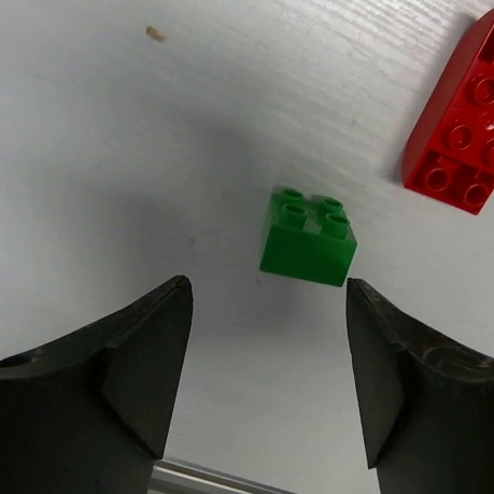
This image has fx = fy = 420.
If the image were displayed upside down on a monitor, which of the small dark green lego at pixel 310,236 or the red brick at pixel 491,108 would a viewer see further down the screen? The red brick
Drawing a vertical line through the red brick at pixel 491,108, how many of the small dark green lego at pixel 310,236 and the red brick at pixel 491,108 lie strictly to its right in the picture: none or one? None
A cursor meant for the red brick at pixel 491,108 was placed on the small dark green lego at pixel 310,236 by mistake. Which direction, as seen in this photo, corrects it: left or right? Right
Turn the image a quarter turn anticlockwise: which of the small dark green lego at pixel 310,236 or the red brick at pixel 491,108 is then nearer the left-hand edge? The red brick
